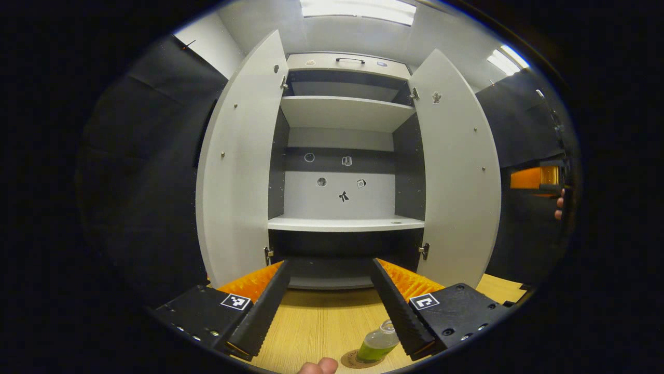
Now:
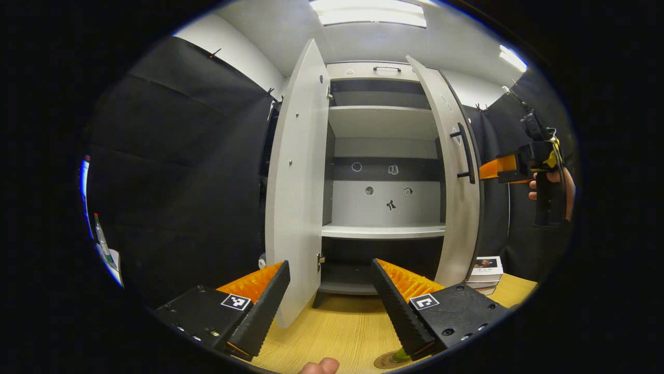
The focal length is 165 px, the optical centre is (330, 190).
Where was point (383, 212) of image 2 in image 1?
[335, 204]
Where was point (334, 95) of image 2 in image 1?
[292, 85]
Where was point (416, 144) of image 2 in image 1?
[372, 136]
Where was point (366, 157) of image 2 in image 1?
[319, 148]
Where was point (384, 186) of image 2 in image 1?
[336, 177]
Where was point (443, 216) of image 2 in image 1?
[401, 209]
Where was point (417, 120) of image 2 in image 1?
[376, 111]
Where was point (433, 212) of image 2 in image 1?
[387, 204]
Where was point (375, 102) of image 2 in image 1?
[334, 93]
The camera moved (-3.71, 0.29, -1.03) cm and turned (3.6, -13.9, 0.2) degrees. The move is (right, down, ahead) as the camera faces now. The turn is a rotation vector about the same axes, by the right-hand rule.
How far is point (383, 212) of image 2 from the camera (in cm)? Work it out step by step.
In image 1: (335, 204)
Lens distortion: small
Without the rotation = (335, 204) rotated by (-3.6, 13.9, -0.2) degrees = (376, 215)
Parallax in x = 376 - 383 = -7 px, too small to triangulate
Depth ≈ 65.7 cm
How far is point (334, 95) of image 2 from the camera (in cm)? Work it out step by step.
In image 1: (292, 85)
Lens distortion: too large to triangulate
Depth ≈ 58.6 cm
